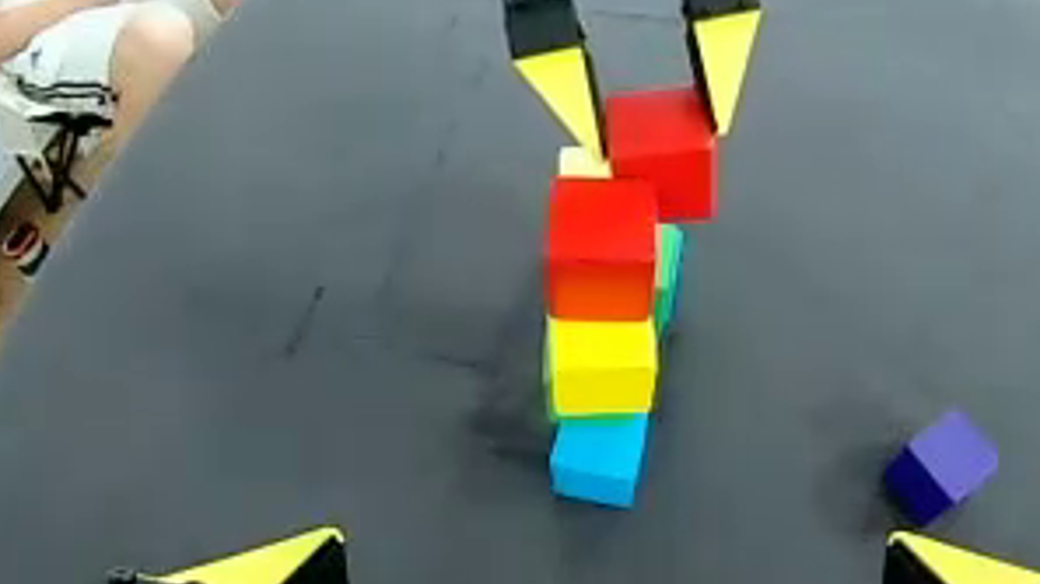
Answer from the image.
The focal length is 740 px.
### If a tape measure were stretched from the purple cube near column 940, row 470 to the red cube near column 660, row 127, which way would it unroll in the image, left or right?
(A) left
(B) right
(A) left

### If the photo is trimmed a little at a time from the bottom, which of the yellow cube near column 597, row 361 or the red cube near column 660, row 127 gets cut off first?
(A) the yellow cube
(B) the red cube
(A) the yellow cube

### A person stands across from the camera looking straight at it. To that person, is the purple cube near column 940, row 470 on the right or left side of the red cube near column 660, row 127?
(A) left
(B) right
(A) left

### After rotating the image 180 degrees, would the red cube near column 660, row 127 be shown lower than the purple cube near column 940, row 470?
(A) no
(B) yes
(B) yes

